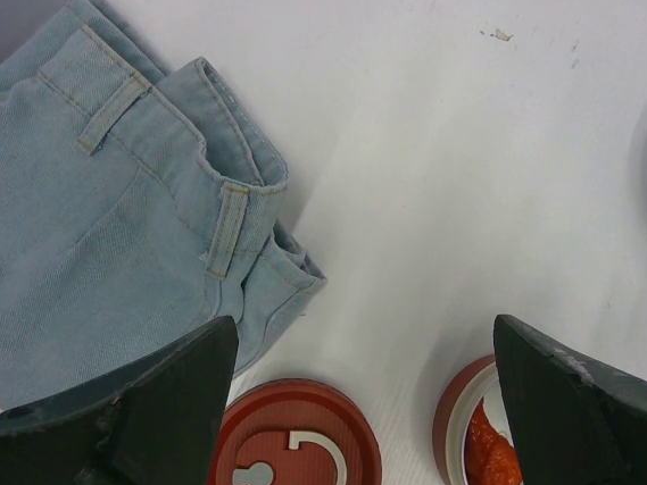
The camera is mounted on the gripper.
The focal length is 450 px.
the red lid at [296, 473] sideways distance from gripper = 0.043 meters to the left.
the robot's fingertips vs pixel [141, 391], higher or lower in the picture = Higher.
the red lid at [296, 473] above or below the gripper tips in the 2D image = Below.
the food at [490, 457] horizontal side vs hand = Right.
